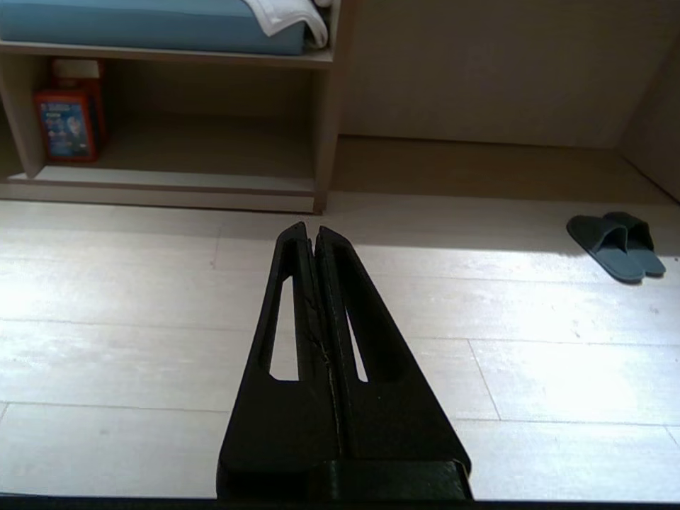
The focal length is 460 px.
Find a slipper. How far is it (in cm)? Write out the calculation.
Position in the image: (597, 232)
Endpoints: (582, 215), (643, 276)
Span in the image = sqrt((643 - 582)^2 + (276 - 215)^2) = 86 px
True span ≈ 23.0 cm
Distance from the camera = focal length * true span / span in the image = 460 * 23.0 / 86 = 123.0 cm
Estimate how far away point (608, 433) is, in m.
0.836
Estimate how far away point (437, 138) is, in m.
1.720
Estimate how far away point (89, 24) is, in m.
1.018
